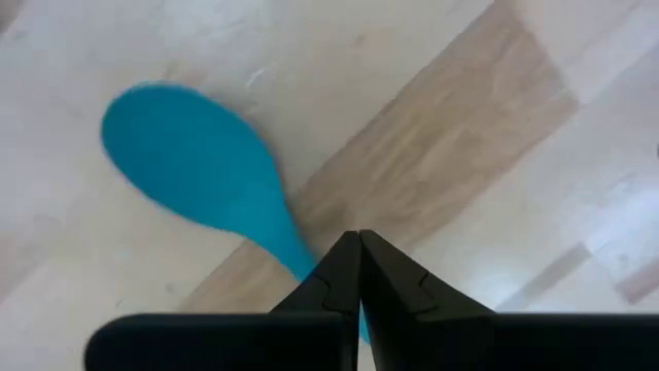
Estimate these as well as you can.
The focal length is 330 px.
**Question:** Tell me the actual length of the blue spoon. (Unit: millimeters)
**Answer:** 62

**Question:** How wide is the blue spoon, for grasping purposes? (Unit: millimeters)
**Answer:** 37

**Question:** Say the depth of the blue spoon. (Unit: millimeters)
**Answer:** 103

